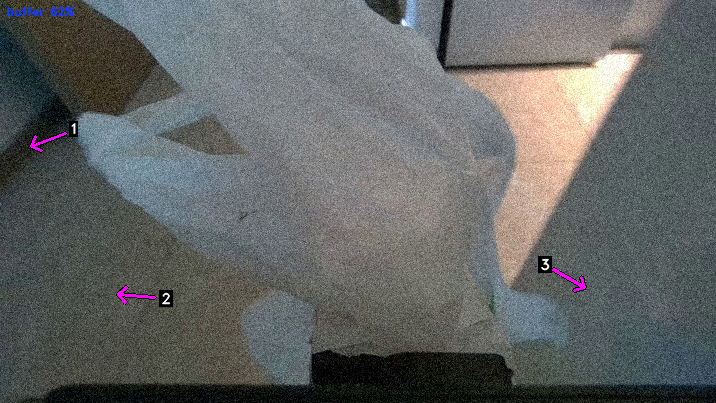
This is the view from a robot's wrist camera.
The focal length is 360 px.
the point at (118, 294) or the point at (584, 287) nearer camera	the point at (584, 287)
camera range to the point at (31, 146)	116 cm
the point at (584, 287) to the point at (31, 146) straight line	155 cm
